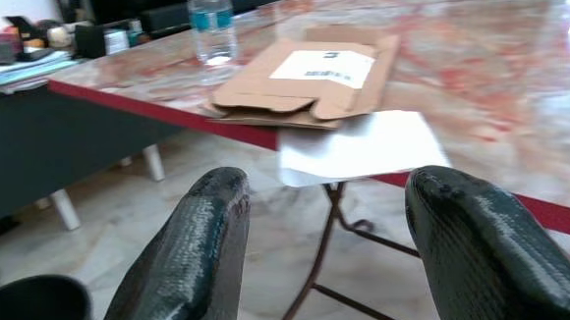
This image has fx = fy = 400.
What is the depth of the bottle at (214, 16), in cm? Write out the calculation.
True size ≈ 5.5 cm
Edges: (190, 19), (232, 14)
Size in the image = sqrt((232 - 190)^2 + (19 - 14)^2) = 42 px
Depth = focal length * true size / size in the image = 400 * 5.5 / 42 = 52.4 cm
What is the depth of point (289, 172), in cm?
29.7
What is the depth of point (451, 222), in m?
0.073
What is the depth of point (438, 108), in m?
0.358
